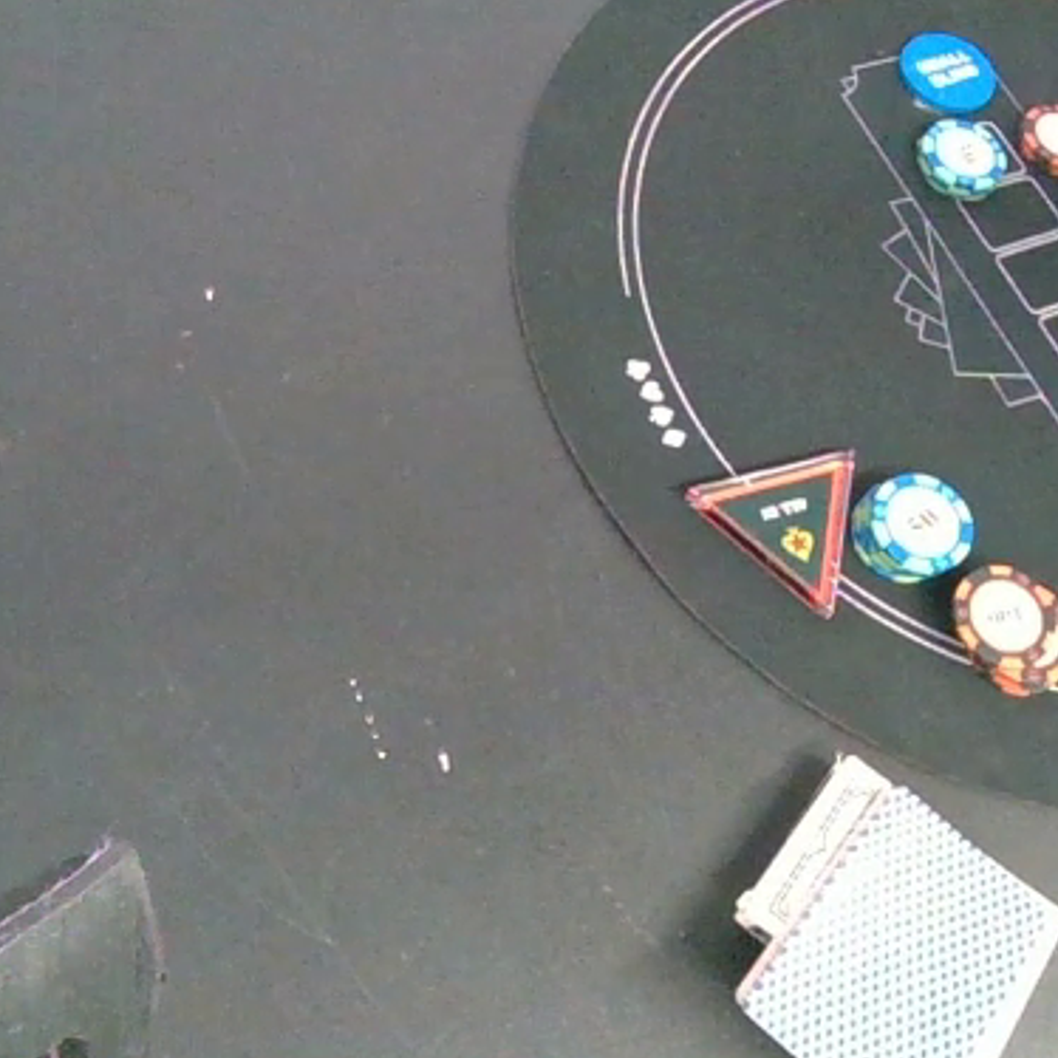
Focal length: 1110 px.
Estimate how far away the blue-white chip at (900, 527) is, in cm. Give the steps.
Physical span ≈ 4.6 cm
Opposite edges: (852, 527), (974, 527)
Span in the image = 974 - 852 = 122 px
Distance from the camera = focal length * physical span / span in the image = 1110 * 4.6 / 122 = 41.9 cm
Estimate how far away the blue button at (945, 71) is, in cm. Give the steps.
Physical span ≈ 4.7 cm
Opposite edges: (914, 40), (980, 106)
Span in the image = sqrt((980 - 914)^2 + (106 - 40)^2) = 93 px
Distance from the camera = focal length * physical span / span in the image = 1110 * 4.7 / 93 = 56.1 cm
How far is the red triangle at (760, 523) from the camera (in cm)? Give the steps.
Physical span ≈ 5.4 cm
Opposite edges: (703, 516), (843, 534)
Span in the image = sqrt((843 - 703)^2 + (534 - 516)^2) = 141 px
Distance from the camera = focal length * physical span / span in the image = 1110 * 5.4 / 141 = 42.5 cm
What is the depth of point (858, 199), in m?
0.500
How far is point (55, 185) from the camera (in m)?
0.433
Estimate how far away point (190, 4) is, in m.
0.483
